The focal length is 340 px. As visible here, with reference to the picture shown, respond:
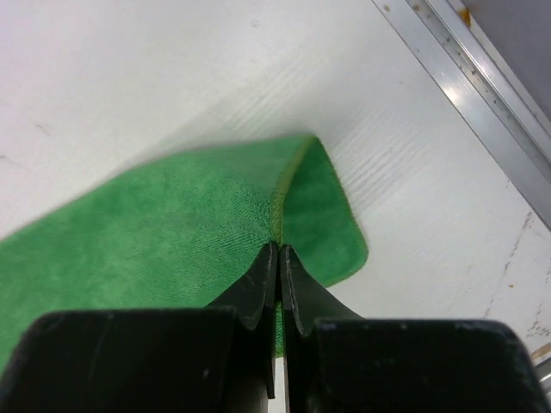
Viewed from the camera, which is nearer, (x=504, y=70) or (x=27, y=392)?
(x=27, y=392)

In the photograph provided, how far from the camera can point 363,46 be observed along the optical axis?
0.726 feet

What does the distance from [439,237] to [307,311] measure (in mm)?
219

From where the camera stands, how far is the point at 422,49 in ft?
0.740

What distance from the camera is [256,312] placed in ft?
0.248

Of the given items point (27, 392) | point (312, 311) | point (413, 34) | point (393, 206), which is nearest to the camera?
point (27, 392)

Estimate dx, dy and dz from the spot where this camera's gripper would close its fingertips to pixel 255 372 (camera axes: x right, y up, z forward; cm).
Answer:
(-0.3, -0.9, -9.2)

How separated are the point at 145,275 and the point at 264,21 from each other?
8.29 inches

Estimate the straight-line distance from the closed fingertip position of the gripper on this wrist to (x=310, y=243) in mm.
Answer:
113

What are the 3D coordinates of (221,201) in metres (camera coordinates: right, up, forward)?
(-0.043, 0.007, 0.240)

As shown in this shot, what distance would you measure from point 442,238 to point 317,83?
5.95 inches

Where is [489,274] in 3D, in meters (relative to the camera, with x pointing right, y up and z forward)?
(0.167, -0.051, 0.271)

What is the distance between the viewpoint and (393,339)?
0.032 m

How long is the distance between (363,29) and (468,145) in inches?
4.29

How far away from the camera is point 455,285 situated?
0.275 meters

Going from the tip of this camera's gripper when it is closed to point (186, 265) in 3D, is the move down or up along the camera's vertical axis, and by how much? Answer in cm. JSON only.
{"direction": "down", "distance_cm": 2.4}

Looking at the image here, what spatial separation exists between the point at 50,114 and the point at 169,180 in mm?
97

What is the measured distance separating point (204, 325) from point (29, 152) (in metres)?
0.291

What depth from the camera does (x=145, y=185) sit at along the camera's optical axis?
25.2 centimetres

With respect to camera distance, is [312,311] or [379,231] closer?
[312,311]

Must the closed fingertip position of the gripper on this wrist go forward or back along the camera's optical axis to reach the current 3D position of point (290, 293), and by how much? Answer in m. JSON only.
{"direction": "back", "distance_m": 0.060}

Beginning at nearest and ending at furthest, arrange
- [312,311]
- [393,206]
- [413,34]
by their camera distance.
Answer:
[312,311]
[413,34]
[393,206]

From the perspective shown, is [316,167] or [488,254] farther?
[488,254]

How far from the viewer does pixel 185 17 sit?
0.720 ft

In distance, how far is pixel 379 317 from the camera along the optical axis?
3.3 centimetres

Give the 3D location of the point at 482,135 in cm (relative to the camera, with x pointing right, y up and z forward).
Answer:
(14.5, 5.5, 24.2)

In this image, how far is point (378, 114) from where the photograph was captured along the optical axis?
0.235m
